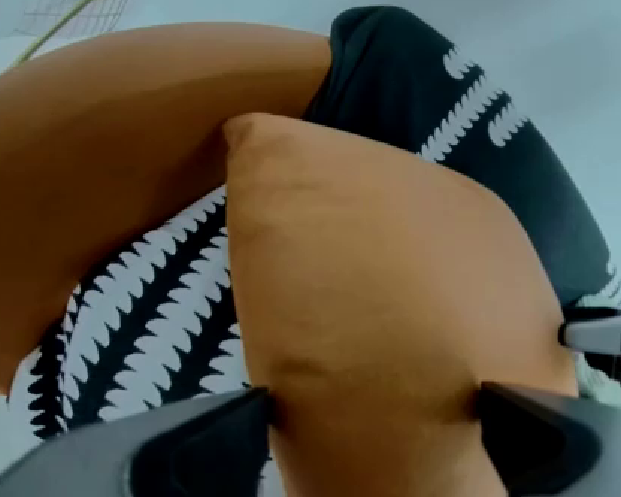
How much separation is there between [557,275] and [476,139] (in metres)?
0.394

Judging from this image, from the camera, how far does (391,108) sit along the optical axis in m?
0.358

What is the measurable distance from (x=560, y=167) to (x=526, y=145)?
11.4 cm

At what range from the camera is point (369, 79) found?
1.150ft

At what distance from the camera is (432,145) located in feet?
1.180

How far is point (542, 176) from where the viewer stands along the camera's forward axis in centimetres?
29.7

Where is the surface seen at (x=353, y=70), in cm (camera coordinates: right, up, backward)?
(5.7, 31.4, -34.7)

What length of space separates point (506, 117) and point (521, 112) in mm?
70

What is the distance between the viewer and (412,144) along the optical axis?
1.216ft

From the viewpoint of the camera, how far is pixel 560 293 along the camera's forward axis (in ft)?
1.124

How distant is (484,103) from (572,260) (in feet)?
1.401

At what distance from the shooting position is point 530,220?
1.090 feet

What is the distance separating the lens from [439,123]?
0.339 metres

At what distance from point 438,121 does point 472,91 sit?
0.088 meters

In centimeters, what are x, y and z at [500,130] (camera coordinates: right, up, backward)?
(33.0, 23.5, -30.2)

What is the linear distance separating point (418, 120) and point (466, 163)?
0.395 ft

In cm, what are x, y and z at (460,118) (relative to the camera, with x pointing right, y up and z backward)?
(25.1, 24.5, -32.3)

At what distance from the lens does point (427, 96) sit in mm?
329
